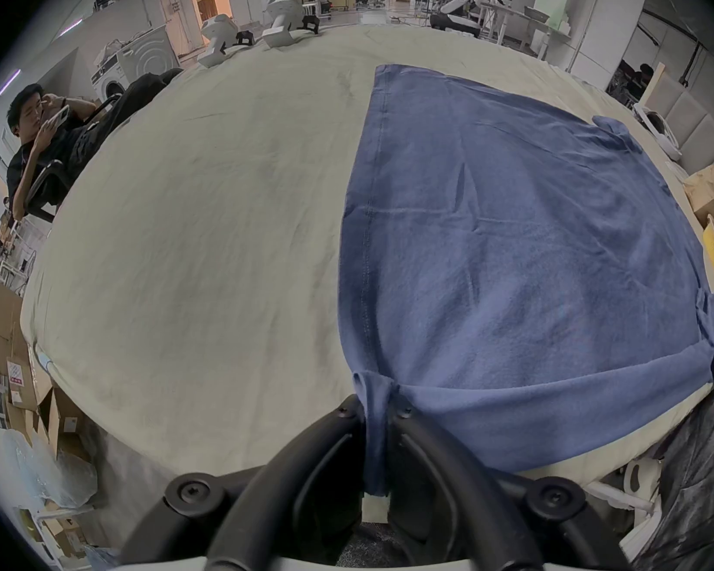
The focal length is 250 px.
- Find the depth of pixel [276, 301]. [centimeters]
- around 14 centimeters
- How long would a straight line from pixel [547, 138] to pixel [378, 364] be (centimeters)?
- around 33 centimeters
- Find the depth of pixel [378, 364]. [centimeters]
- around 13 centimeters
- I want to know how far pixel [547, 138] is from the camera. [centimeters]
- around 21 centimeters
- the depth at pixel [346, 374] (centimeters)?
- around 13 centimeters
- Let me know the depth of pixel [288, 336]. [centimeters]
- around 14 centimeters
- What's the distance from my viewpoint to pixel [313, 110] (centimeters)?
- around 23 centimeters
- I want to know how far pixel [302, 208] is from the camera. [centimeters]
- around 17 centimeters
